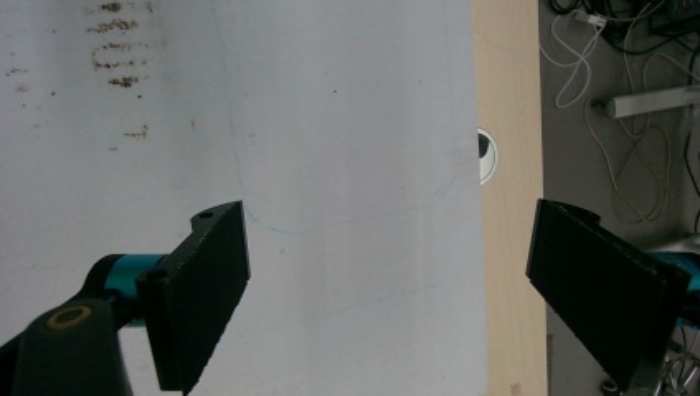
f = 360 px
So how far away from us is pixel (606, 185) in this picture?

The camera is 122.2 cm from pixel (606, 185).

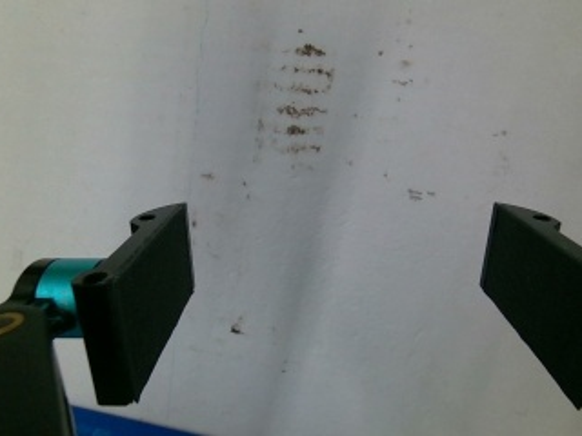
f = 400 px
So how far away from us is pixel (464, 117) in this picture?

The camera is 22.0 cm from pixel (464, 117).

